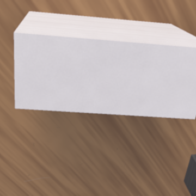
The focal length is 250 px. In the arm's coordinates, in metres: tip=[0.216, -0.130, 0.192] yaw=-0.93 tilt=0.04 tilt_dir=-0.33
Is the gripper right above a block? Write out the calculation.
Block: pixel (109, 66)
Spot straight below the gripper: (67, 80)
Offset right in the image: about 0.020 m
Offset up in the image: about 0.035 m
Image right, in the arm's axes = (cos(yaw), sin(yaw)) = (cos(-0.93), sin(-0.93)) = (0.598, -0.802)
Image up, in the arm's axes = (-sin(yaw), cos(yaw)) = (0.802, 0.598)
Move = offset right * image right + offset up * image up = 0.020 * (0.598, -0.802) + 0.035 * (0.802, 0.598) = (0.040, 0.005) m
Goal = tip + move = (0.216, -0.130) + (0.040, 0.005) = (0.256, -0.125) m
Length of the move = sqrt(0.040^2 + 0.005^2) = 0.040 m
Lined up (within 0.02 m)? 0.040 >= 0.02, so no
